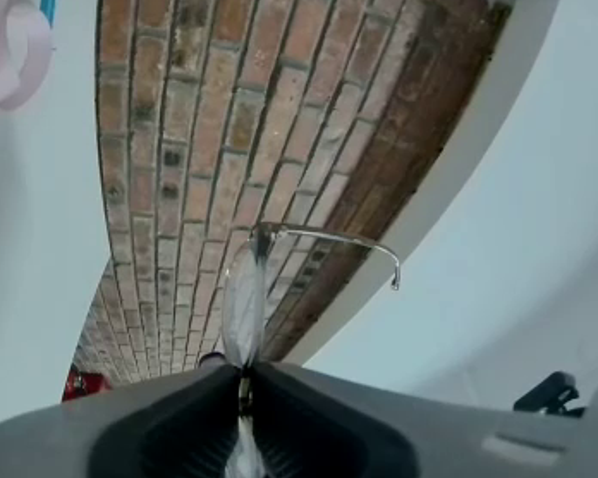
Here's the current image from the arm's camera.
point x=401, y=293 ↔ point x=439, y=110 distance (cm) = 45.1
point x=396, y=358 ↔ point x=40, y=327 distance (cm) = 121.9
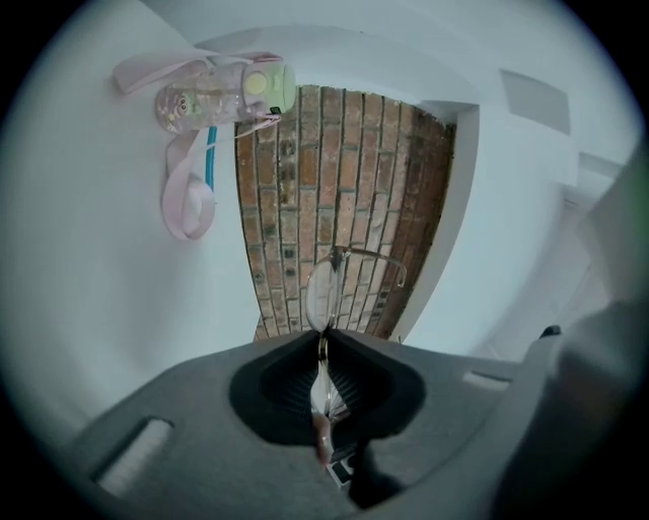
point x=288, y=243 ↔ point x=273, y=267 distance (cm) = 11.2
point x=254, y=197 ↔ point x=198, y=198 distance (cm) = 20.3
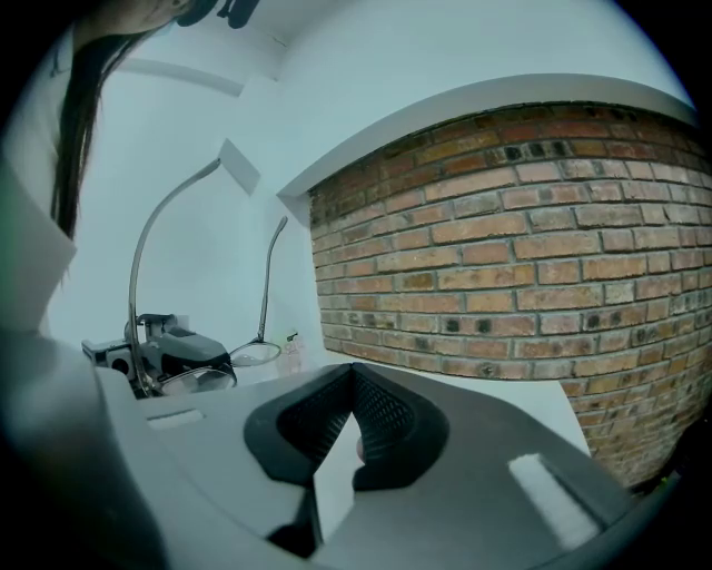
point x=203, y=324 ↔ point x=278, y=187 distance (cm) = 56.3
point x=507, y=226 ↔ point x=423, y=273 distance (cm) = 24.1
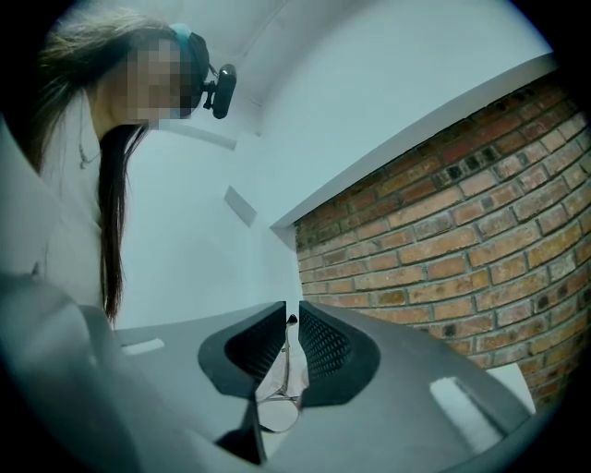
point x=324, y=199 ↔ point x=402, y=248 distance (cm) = 33.6
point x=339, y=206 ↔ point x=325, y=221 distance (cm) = 9.4
